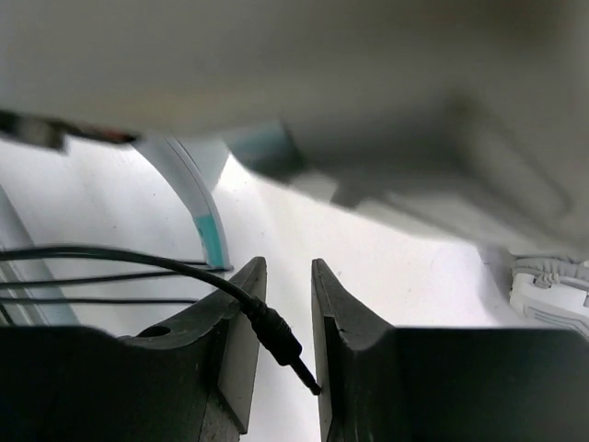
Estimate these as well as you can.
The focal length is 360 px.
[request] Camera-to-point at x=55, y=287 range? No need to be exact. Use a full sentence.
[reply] The camera sees the point at x=55, y=287 at a depth of 26 cm.
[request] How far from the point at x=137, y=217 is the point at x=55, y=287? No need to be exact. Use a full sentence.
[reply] Going straight from the point at x=55, y=287 to the point at x=137, y=217 covers 8 cm.
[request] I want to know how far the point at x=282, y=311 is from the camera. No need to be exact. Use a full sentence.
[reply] From the lens, the point at x=282, y=311 is about 31 cm away.
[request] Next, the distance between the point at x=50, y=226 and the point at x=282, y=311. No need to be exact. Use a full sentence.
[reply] The direct distance between the point at x=50, y=226 and the point at x=282, y=311 works out to 19 cm.
